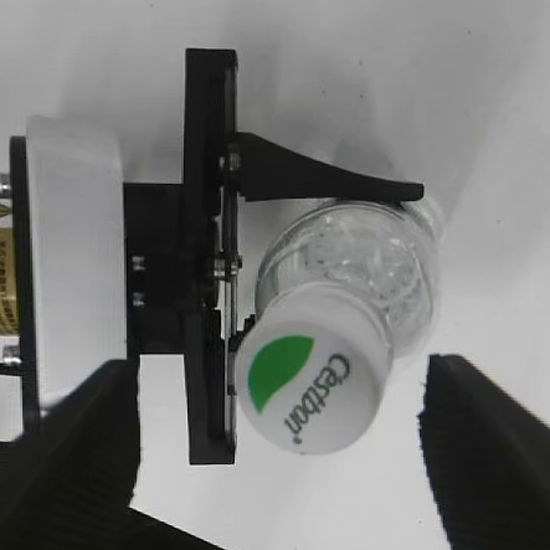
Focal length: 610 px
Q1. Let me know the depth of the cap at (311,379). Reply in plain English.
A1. That's 13 cm.

